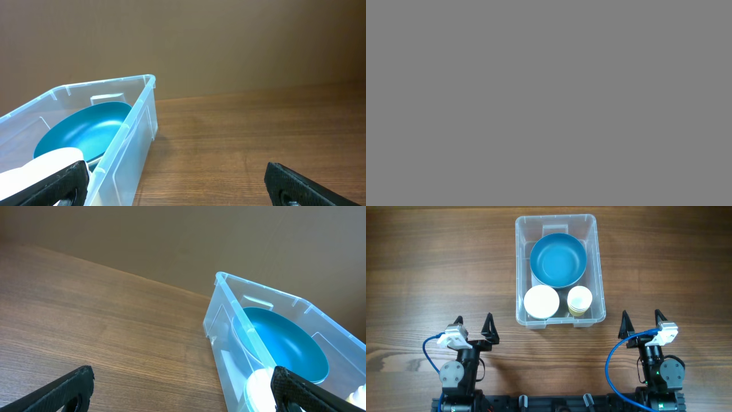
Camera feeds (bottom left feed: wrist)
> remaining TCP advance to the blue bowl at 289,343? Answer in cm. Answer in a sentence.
The blue bowl at 289,343 lies ahead of the gripper tips, along the gripper axis, by 28.5 cm.
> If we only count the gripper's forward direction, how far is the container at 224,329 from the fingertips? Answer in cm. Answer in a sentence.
Only counting the approach direction, the container at 224,329 is forward of the fingertip plane by 22.7 cm.
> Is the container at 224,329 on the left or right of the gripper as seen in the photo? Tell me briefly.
Measured against the claw, the container at 224,329 lies right.
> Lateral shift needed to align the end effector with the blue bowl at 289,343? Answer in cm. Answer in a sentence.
Relative to the jaws, the side-to-side position of the blue bowl at 289,343 is 24.9 cm to the right.
